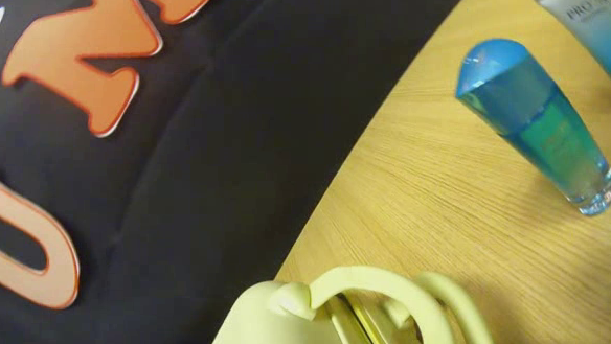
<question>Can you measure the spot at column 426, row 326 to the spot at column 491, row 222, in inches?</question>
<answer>approximately 6.3 in</answer>
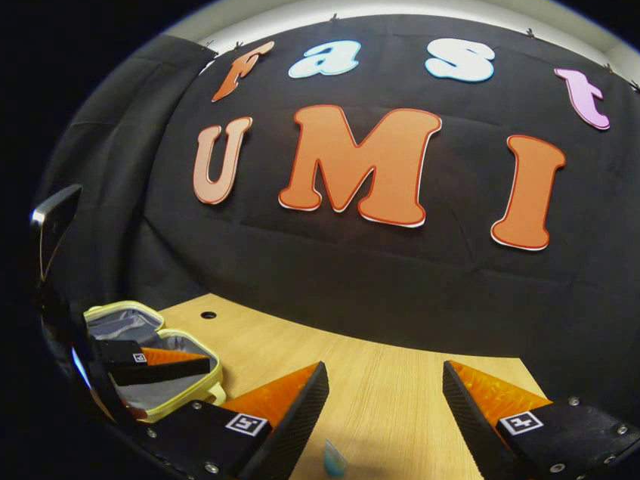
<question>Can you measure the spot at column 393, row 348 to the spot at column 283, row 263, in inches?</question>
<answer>approximately 15.8 in</answer>
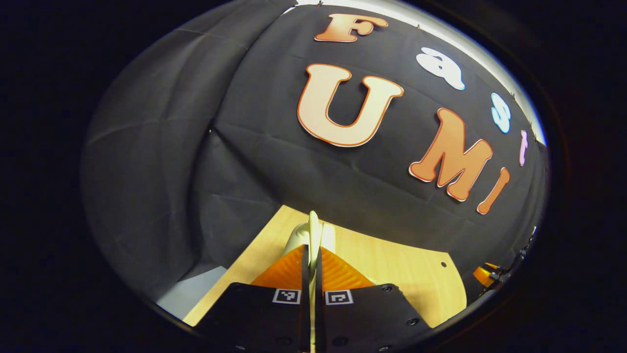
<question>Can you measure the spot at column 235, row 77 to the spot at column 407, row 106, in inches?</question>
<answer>approximately 26.4 in</answer>
